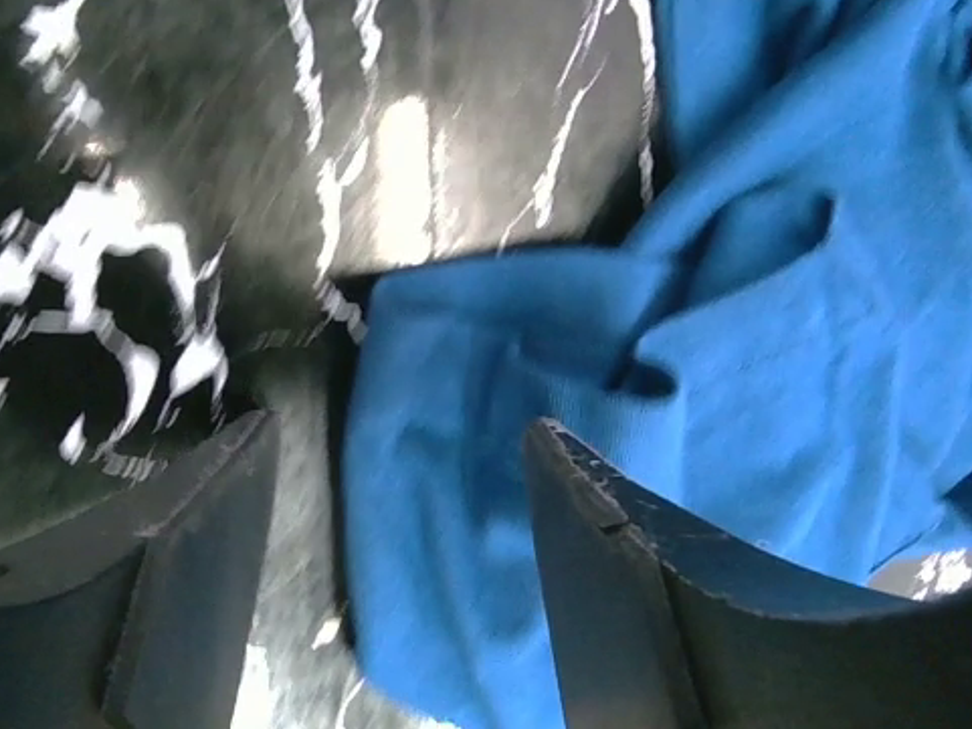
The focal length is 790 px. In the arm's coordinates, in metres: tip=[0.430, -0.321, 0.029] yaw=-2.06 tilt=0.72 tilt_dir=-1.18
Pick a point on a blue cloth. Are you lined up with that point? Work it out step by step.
Blue cloth: pixel (805, 350)
Where the gripper would land if lowered vertically: (378, 423)
Offset right in the picture ~ 0.090 m
Offset up in the picture ~ 0.010 m
Picture right, in the arm's axes = (cos(yaw), sin(yaw)) = (cos(-2.06), sin(-2.06)) = (-0.470, -0.883)
Picture up, in the arm's axes = (-sin(yaw), cos(yaw)) = (0.883, -0.470)
Move = offset right * picture right + offset up * picture up = 0.090 * (-0.470, -0.883) + 0.010 * (0.883, -0.470) = (-0.033, -0.084) m
Target = tip + move = (0.430, -0.321) + (-0.033, -0.084) = (0.397, -0.405) m
Distance to move = sqrt((-0.033)**2 + (-0.084)**2) = 0.090 m
Lined up (within 0.02 m)? 0.090 >= 0.02, so no
